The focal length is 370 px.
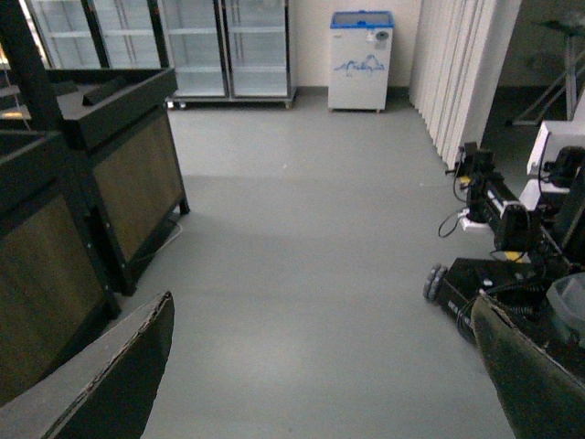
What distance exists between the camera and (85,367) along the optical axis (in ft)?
0.23

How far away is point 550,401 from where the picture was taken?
73 millimetres

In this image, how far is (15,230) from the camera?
2.992 ft

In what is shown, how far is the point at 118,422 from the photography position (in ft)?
0.24

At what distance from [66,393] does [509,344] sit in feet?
0.30

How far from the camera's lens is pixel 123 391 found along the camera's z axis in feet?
0.25

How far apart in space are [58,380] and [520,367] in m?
0.10

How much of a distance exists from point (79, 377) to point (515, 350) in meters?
0.09

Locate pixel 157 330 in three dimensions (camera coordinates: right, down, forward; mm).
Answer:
(-33, 26, 88)

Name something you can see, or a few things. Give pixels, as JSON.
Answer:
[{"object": "small white freezer", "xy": [361, 59]}]

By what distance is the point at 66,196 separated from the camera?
106.9 centimetres

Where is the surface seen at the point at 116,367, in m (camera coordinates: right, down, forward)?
(-0.035, 0.029, 0.072)

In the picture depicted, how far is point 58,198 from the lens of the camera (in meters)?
1.04

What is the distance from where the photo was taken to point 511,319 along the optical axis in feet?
0.28
